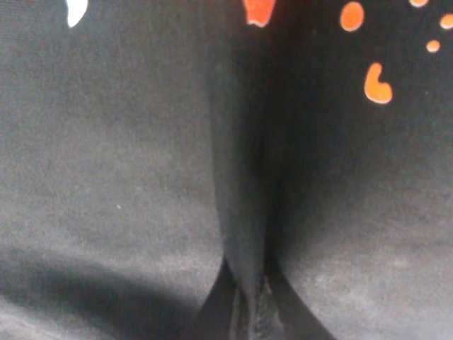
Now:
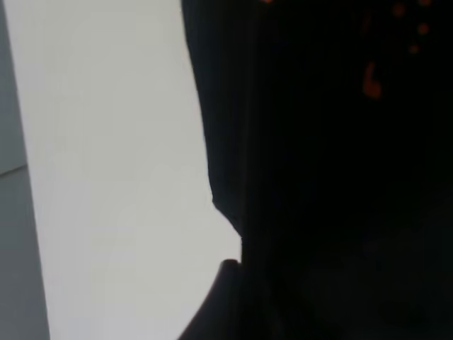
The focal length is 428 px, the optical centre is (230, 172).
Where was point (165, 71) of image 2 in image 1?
out of view
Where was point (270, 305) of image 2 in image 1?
on the gripper
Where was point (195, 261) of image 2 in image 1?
out of view
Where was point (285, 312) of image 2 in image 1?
on the gripper
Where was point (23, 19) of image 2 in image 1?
out of view
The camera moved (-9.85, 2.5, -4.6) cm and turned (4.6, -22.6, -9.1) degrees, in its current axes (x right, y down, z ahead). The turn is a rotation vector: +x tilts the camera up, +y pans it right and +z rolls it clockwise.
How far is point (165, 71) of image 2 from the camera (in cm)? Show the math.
In image 1: out of view, so can't triangulate
Estimated depth ≈ 24.7 cm
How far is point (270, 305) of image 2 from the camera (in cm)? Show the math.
In image 1: it moves with the camera, so can't triangulate
Estimated depth ≈ 9.3 cm
